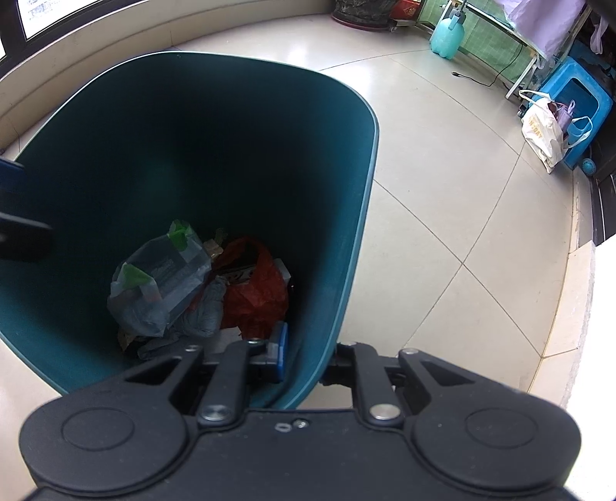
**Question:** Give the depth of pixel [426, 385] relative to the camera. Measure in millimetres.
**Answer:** Roughly 66 millimetres from the viewpoint.

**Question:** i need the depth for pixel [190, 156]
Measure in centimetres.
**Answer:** 22.5 centimetres or so.

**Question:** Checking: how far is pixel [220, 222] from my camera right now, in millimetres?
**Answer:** Depth: 295 millimetres.

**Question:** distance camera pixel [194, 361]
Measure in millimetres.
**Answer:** It's about 79 millimetres away.

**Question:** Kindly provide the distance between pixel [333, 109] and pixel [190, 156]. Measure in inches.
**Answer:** approx 5.4 inches

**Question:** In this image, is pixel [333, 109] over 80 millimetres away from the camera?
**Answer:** Yes

